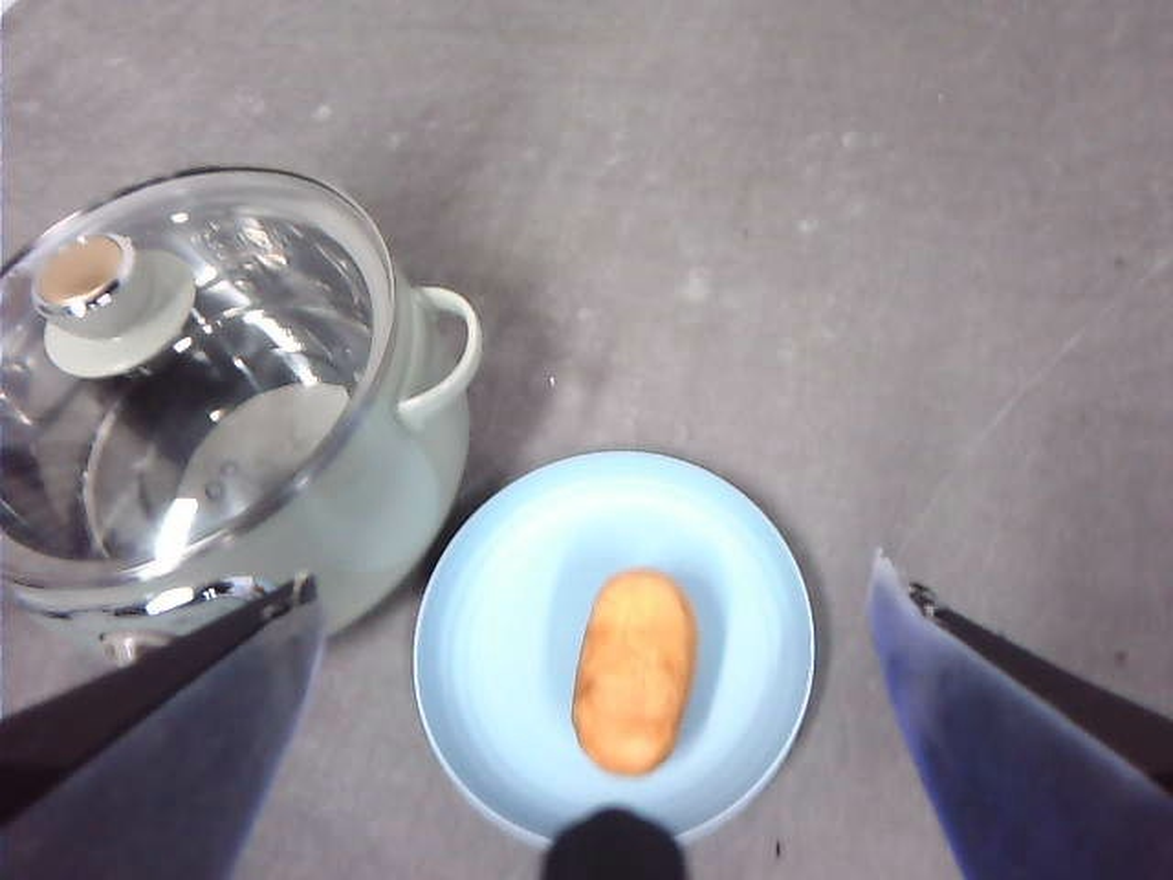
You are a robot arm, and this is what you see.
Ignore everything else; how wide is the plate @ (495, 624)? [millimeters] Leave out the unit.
201
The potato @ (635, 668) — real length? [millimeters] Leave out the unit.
91
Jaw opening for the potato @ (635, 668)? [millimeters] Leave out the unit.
51
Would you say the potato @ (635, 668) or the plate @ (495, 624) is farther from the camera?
plate
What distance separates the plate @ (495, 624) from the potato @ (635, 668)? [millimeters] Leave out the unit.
102
